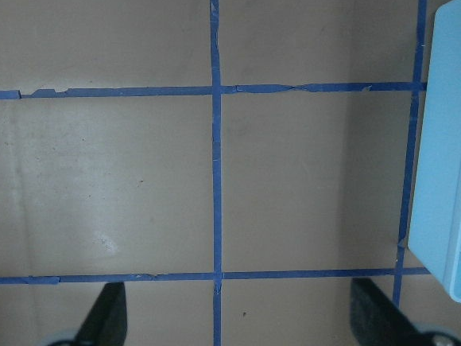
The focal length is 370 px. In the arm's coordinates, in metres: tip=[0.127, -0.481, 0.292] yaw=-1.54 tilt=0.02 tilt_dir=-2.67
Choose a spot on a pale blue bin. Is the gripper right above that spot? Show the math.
Pale blue bin: at (435, 239)
Where the gripper would land: (216, 171)
Offset right in the picture ≈ 0.243 m
Offset up in the picture ≈ -0.076 m
Picture right, in the arm's axes = (cos(yaw), sin(yaw)) = (cos(-1.54), sin(-1.54)) = (0.031, -1.000)
Picture up, in the arm's axes = (-sin(yaw), cos(yaw)) = (1.000, 0.031)
Move = offset right × picture right + offset up × picture up = 0.243 × (0.031, -1.000) + (-0.076) × (1.000, 0.031) = (-0.068, -0.245) m
Target = tip + move = (0.127, -0.481) + (-0.068, -0.245) = (0.059, -0.726) m
Length of the move = √((-0.068)² + (-0.245)²) = 0.254 m
Lined up (within 0.02 m)? 0.254 ≥ 0.02, so no
